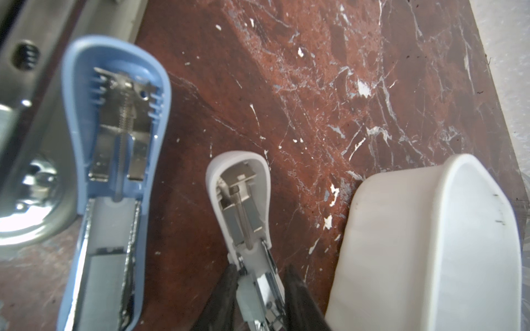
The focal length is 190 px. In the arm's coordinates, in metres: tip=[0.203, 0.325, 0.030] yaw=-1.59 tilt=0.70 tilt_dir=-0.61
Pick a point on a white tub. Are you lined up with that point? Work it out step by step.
White tub: at (430, 229)
Spot straight below the gripper: (250, 267)
Offset right in the image ≈ 0.083 m
Offset up in the image ≈ 0.020 m
Image right, in the arm's axes = (cos(yaw), sin(yaw)) = (cos(-1.59), sin(-1.59)) = (-0.019, -1.000)
Image up, in the arm's axes = (-sin(yaw), cos(yaw)) = (1.000, -0.019)
Move = offset right × image right + offset up × image up = 0.083 × (-0.019, -1.000) + 0.020 × (1.000, -0.019) = (0.018, -0.083) m
New position = tip + move = (0.203, 0.325) + (0.018, -0.083) = (0.221, 0.242) m
Distance to move = √(0.018² + (-0.083)²) = 0.085 m
Lined up (within 0.02 m)? 0.085 ≥ 0.02, so no
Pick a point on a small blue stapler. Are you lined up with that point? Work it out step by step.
Small blue stapler: at (114, 143)
Spot straight below the gripper: (250, 267)
Offset right in the image ≈ -0.060 m
Offset up in the image ≈ 0.056 m
Image right, in the arm's axes = (cos(yaw), sin(yaw)) = (cos(-1.59), sin(-1.59)) = (-0.019, -1.000)
Image up, in the arm's axes = (-sin(yaw), cos(yaw)) = (1.000, -0.019)
Move = offset right × image right + offset up × image up = -0.060 × (-0.019, -1.000) + 0.056 × (1.000, -0.019) = (0.057, 0.059) m
New position = tip + move = (0.203, 0.325) + (0.057, 0.059) = (0.260, 0.384) m
Distance to move = √(0.057² + 0.059²) = 0.082 m
Lined up (within 0.02 m)? 0.082 ≥ 0.02, so no
